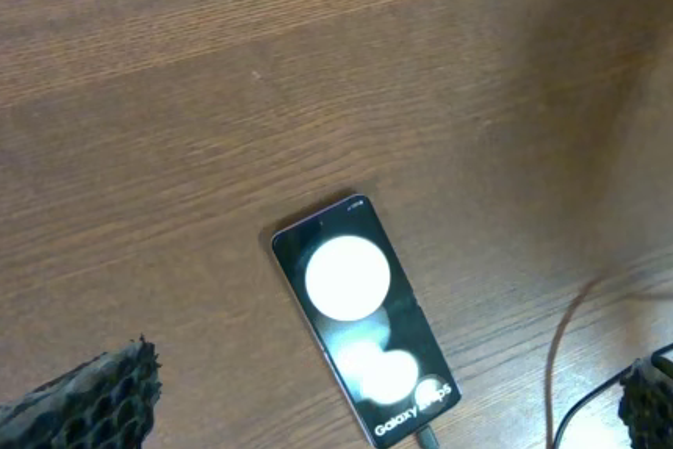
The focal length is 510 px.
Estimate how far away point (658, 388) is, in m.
0.089
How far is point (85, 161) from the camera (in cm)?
30.2
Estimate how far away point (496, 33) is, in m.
0.376
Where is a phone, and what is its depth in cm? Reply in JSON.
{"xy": [335, 255], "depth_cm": 33.3}
